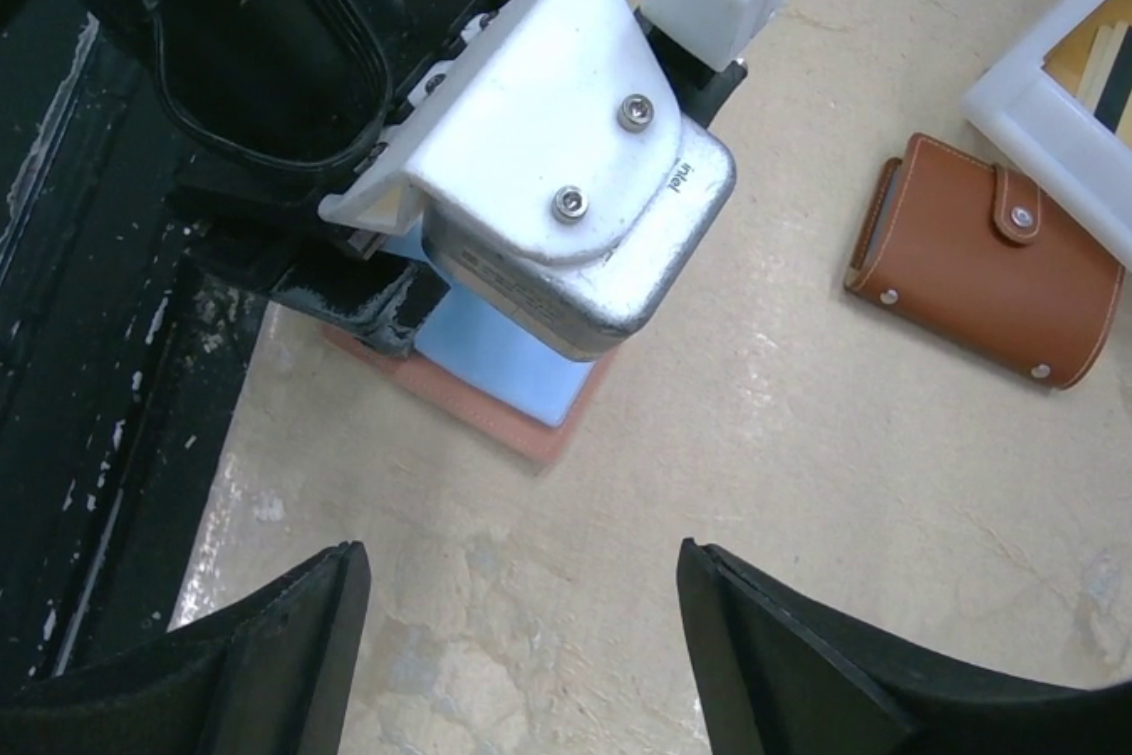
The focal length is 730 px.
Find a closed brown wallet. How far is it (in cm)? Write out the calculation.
Location: (985, 257)
Edge pixels: (870, 202), (1112, 318)
Size in the image = sqrt((1112 - 870)**2 + (318 - 202)**2) = 268 px
True size ~ 10.9 cm
Distance from the camera = focal length * true size / size in the image = 730 * 10.9 / 268 = 29.7 cm
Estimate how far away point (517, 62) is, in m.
0.112
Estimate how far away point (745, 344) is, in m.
0.302
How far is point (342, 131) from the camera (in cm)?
15.1
